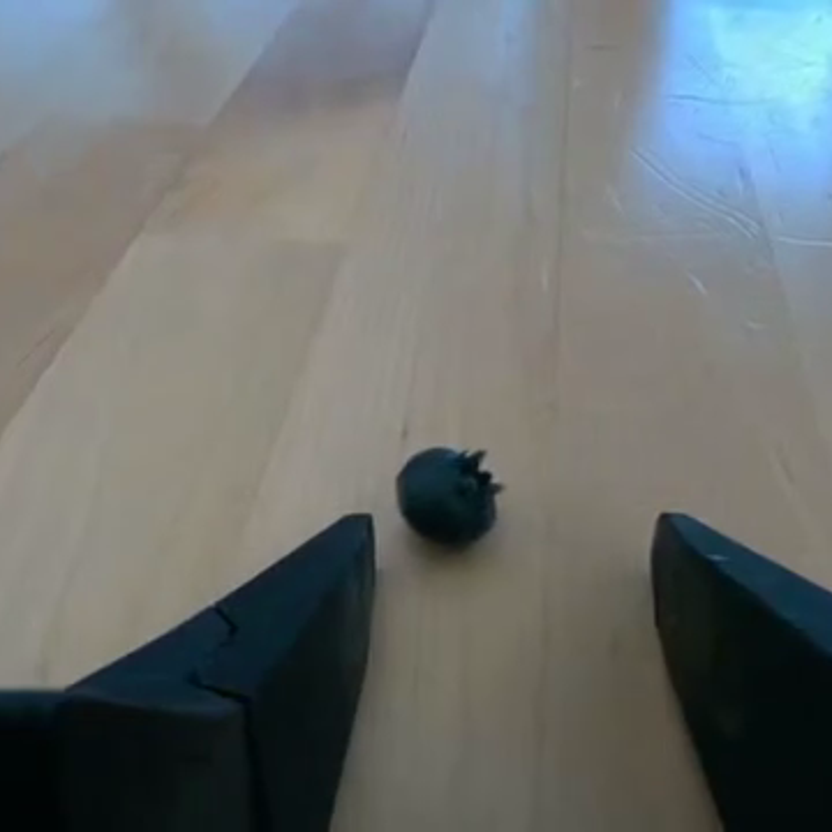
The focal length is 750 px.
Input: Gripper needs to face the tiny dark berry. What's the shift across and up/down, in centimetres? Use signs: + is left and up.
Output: +1.0, +0.9
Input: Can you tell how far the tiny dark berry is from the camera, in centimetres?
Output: 10.8
